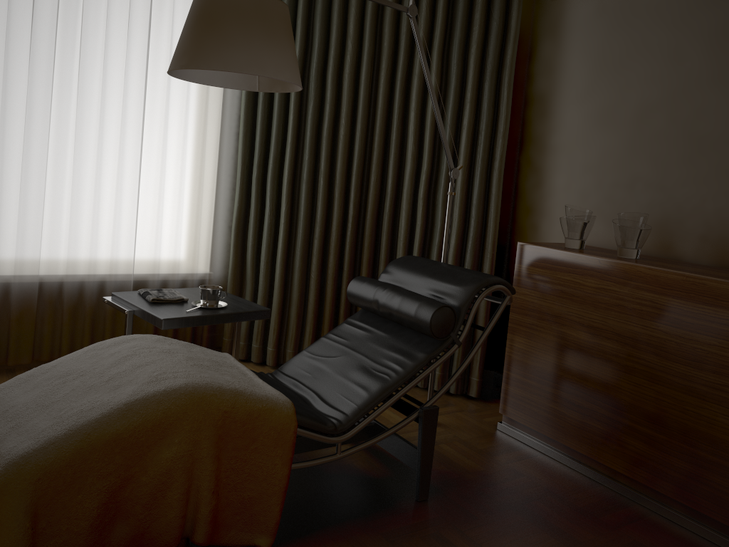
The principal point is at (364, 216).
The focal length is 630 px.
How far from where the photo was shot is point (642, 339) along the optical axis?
7.80 feet

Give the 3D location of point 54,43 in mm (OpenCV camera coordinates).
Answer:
(-1519, -851, 3081)

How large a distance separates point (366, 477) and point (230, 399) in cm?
84

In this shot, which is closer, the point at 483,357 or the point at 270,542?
the point at 270,542

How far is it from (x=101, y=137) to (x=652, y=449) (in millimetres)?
2879

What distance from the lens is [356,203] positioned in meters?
3.49

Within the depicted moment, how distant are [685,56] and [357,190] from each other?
5.60 ft

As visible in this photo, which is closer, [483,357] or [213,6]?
[213,6]

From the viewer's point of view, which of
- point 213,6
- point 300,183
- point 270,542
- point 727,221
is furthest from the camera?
point 300,183

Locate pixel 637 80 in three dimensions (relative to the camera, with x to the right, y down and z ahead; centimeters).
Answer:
(127, -63, 292)

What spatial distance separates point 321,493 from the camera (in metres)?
2.23

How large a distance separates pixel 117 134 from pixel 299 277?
4.03 feet

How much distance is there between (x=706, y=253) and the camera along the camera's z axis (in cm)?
263

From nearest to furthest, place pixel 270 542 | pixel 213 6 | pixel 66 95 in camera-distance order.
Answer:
pixel 270 542 → pixel 213 6 → pixel 66 95

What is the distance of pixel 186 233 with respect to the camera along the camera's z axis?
11.7ft

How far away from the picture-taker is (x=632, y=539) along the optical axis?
2121 millimetres

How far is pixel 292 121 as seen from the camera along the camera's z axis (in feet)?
11.4

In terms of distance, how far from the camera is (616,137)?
3.00m

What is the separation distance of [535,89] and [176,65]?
211cm

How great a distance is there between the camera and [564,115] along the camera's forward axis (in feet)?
10.7

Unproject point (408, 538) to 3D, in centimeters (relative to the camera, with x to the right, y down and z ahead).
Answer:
(14, 102, 201)

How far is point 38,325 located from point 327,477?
1.80 metres
